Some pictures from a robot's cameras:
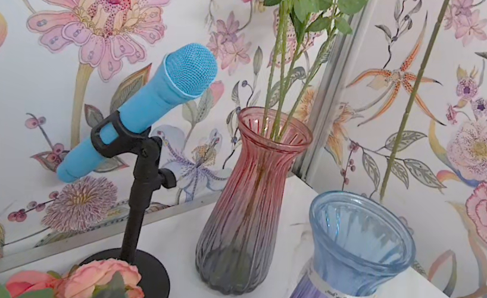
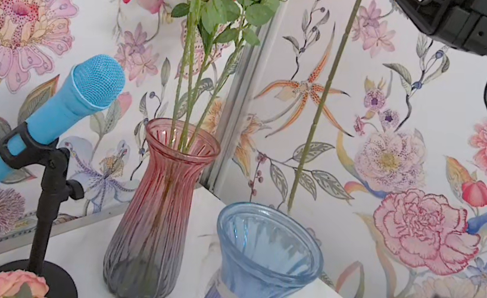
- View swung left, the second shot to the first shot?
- yes
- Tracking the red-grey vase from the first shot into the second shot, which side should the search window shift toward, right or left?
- left
